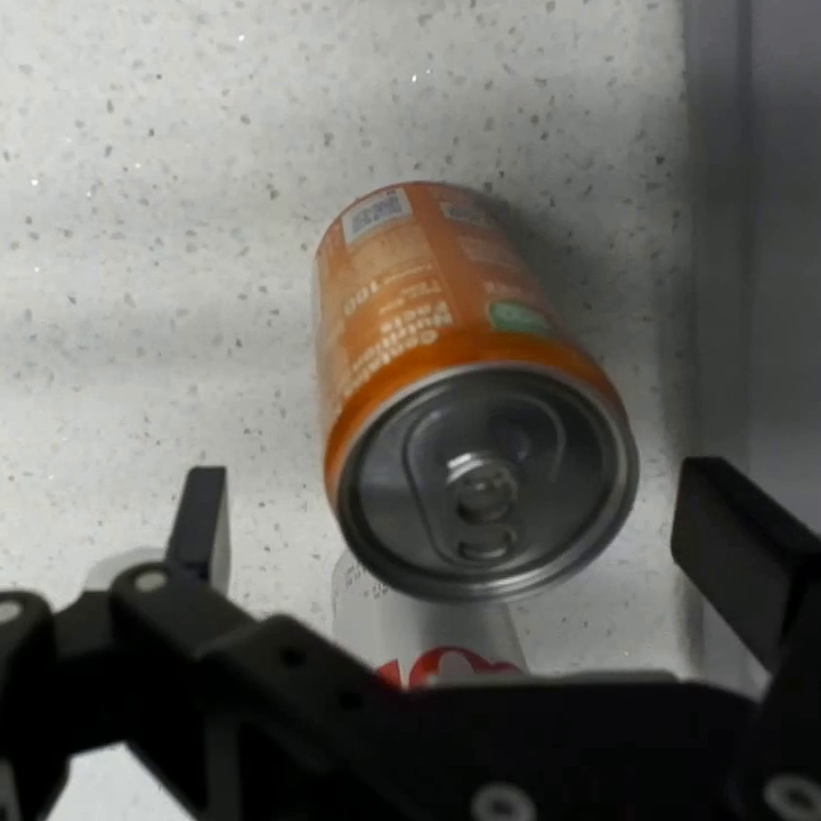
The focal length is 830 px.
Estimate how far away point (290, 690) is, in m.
0.084
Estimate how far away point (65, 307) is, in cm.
24.1
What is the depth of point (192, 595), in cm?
10.9
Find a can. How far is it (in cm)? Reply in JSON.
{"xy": [478, 437], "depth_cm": 14.4}
